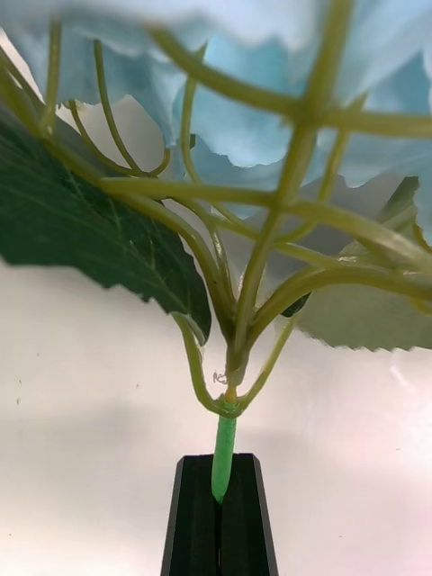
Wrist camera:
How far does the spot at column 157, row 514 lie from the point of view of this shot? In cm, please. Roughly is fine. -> 16 centimetres or so.
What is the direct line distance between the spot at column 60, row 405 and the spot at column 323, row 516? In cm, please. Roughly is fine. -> Estimated: 13 centimetres.
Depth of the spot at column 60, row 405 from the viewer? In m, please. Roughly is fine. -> 0.15 metres or so.
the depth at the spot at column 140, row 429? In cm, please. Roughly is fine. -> 15 centimetres or so.
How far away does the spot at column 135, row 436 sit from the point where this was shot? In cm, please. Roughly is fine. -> Estimated at 15 centimetres.
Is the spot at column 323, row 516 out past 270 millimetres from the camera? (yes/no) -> No.
